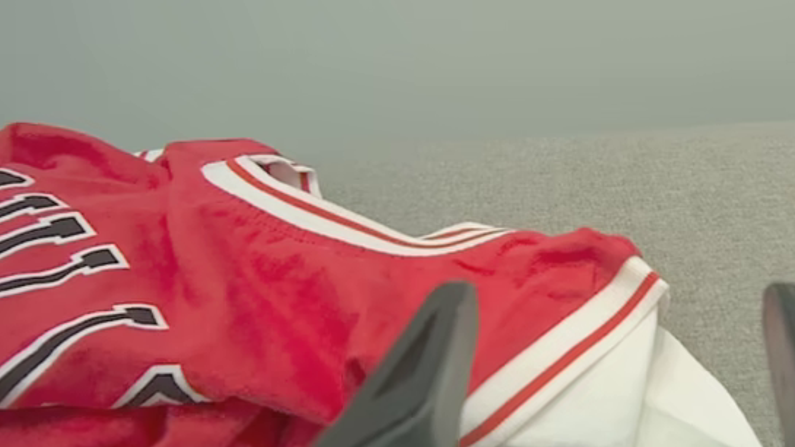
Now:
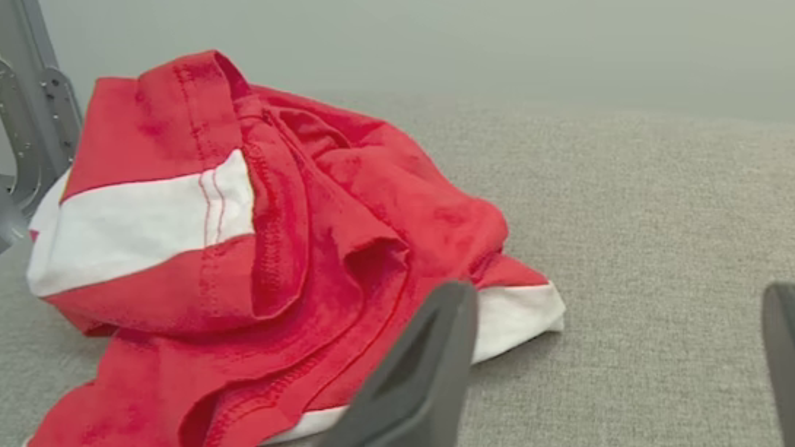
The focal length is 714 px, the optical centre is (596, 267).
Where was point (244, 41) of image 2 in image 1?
[131, 115]
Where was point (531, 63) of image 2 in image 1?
[440, 94]
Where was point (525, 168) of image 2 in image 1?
[423, 230]
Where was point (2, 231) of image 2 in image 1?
out of view
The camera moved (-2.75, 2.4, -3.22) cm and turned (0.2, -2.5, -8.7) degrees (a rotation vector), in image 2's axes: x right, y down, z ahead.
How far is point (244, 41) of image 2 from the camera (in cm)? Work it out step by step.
Match in image 1: (131, 115)
Lens distortion: too large to triangulate
Depth by eye ≈ 70.1 cm
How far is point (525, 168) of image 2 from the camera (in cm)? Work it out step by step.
Match in image 1: (423, 230)
Lens distortion: small
With the camera's turn undone = (423, 230) rotated by (-0.2, 2.5, 8.7) degrees = (463, 210)
Shift in x = 463 − 525 = -62 px
Pixels from centre = 463 − 596 = -133 px
Depth = (focal length × move right − pixels from centre × move ahead) ÷ shift = (714 × (-2.75) − (-133) × (-3.22)) ÷ (-62) = (-1963.5 − 428.26) ÷ (-62) = -2391.76 ÷ (-62) = 38.6 cm
